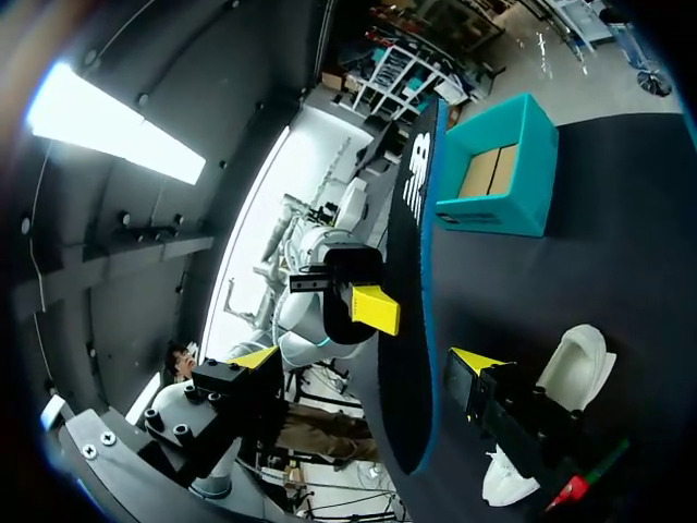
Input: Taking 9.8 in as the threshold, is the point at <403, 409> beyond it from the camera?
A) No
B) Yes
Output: A
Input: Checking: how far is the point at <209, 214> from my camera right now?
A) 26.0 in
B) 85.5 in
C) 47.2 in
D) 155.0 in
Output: D
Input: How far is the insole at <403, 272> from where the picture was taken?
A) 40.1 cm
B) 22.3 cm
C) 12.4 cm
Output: C
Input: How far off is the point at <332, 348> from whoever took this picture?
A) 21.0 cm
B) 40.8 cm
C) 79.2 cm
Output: B
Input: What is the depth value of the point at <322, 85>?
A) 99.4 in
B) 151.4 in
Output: B
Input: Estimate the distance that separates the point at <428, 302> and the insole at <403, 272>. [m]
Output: 0.027 m
